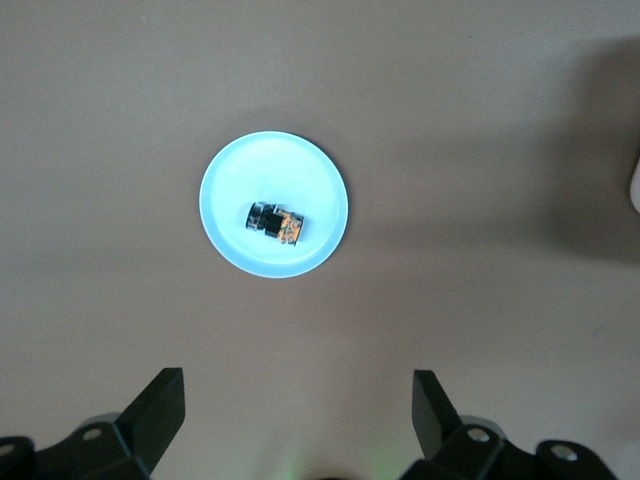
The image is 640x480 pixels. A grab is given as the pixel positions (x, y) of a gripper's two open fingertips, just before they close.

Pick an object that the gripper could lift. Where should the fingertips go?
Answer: [[270, 238], [283, 199]]

